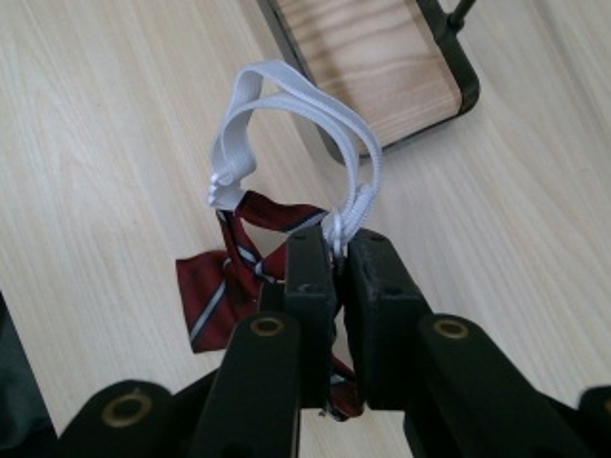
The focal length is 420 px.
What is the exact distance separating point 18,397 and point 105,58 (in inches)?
11.53

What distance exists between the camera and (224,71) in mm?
278

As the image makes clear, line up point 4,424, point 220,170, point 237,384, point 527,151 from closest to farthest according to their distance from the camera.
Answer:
1. point 237,384
2. point 220,170
3. point 527,151
4. point 4,424

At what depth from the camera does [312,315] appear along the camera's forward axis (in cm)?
7.6

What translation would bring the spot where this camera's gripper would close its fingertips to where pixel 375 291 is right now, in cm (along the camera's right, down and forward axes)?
(0.7, 0.5, -3.6)

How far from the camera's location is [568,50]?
297mm

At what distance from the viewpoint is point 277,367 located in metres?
0.061

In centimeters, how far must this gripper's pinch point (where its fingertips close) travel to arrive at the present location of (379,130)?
18.0

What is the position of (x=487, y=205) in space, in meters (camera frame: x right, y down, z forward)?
(0.124, -0.016, 0.287)

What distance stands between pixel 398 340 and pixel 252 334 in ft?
0.087

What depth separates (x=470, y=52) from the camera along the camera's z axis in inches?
11.53

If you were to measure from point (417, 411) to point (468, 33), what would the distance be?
29.5cm

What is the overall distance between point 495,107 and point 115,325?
0.968 feet

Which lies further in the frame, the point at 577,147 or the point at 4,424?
the point at 4,424

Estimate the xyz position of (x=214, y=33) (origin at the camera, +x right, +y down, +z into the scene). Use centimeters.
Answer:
(-6.2, -13.3, 28.0)

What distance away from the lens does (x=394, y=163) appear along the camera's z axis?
0.284 metres

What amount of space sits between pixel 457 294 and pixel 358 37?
18.5 centimetres

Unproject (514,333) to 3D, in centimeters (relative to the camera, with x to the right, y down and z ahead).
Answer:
(14.1, 7.0, 28.3)

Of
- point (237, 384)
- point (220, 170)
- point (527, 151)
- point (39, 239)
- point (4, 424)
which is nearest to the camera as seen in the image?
point (237, 384)

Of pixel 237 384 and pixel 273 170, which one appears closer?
pixel 237 384

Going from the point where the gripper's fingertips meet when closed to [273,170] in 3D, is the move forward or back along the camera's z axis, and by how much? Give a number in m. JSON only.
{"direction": "forward", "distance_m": 0.164}

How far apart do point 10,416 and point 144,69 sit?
0.315m

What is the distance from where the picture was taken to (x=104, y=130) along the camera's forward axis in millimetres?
270

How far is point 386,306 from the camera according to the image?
2.93 inches

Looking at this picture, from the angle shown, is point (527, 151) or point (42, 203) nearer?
point (42, 203)

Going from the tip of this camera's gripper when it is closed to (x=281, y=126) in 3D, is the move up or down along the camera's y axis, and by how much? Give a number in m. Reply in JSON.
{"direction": "up", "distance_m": 0.075}

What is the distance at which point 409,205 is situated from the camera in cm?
28.3
